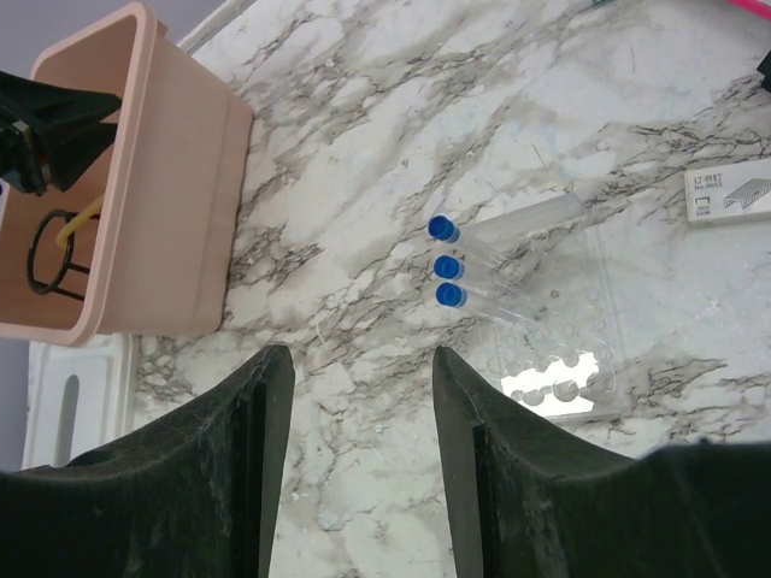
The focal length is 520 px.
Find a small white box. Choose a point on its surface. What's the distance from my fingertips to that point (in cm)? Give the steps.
Where the fingertips would meet: at (360, 359), depth ≈ 14.9 cm
Small white box: at (757, 189), depth ≈ 27.6 cm
Forward = object depth − fingertip depth = 27.6 − 14.9 = 12.7 cm
Right of the fingertips ≈ 20.7 cm
Down from the fingertips ≈ -7.4 cm
Distance = √(forward² + right² + down²) = √(12.7² + 20.7² + (-7.4)²) = 25.4 cm
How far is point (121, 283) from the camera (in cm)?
41.0
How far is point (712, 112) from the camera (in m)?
0.308
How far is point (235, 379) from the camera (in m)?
0.115
